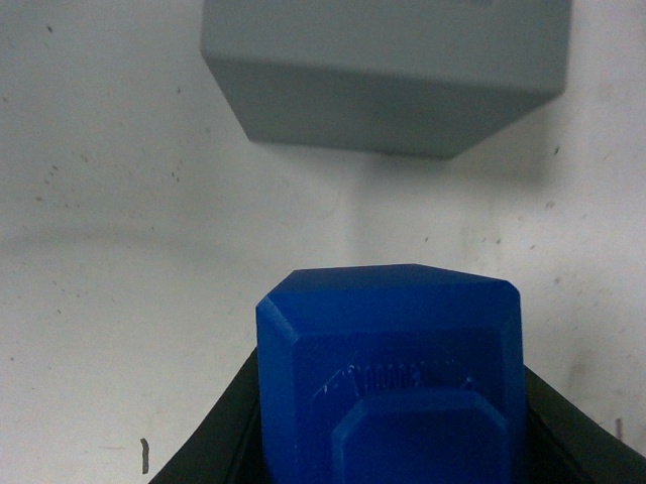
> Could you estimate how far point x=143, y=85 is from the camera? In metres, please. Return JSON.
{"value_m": 0.169}
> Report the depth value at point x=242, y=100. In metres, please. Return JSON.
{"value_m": 0.125}
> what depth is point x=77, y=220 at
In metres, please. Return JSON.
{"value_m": 0.169}
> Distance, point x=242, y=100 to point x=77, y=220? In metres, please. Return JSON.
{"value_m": 0.097}
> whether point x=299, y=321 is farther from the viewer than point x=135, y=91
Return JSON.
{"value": false}
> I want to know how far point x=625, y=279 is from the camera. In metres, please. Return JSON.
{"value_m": 0.188}
